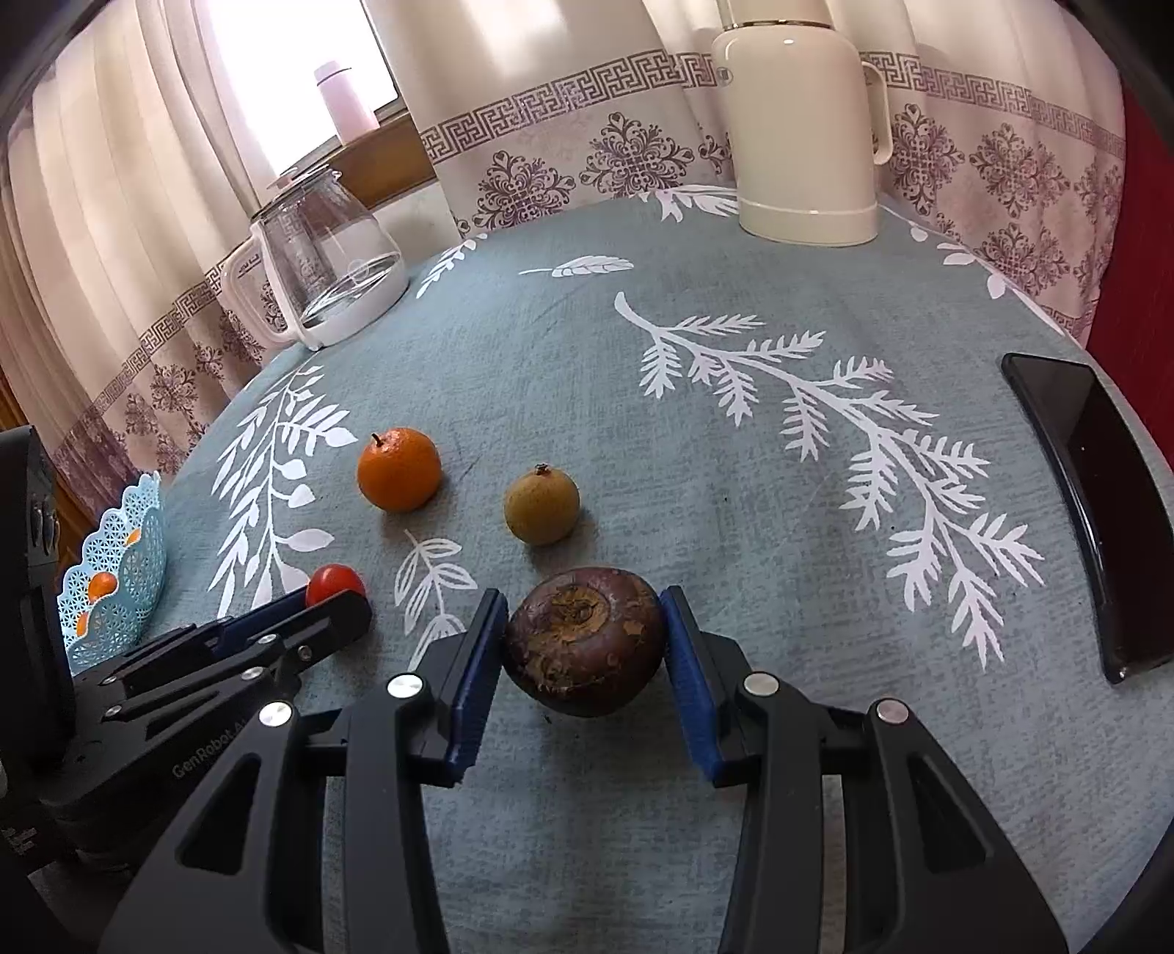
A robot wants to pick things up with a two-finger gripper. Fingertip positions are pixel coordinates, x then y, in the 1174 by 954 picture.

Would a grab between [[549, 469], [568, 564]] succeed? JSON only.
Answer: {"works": true}

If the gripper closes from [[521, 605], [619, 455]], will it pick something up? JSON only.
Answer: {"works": false, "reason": "slips"}

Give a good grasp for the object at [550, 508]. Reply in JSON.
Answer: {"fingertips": [[480, 533], [618, 487]]}

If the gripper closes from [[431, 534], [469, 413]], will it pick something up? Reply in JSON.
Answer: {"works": false, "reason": "slips"}

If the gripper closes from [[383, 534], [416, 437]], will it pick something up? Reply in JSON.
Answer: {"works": true}

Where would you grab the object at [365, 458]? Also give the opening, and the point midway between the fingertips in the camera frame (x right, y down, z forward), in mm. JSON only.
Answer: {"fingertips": [[399, 542], [431, 425]], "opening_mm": 74, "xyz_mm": [-78, -3, 201]}

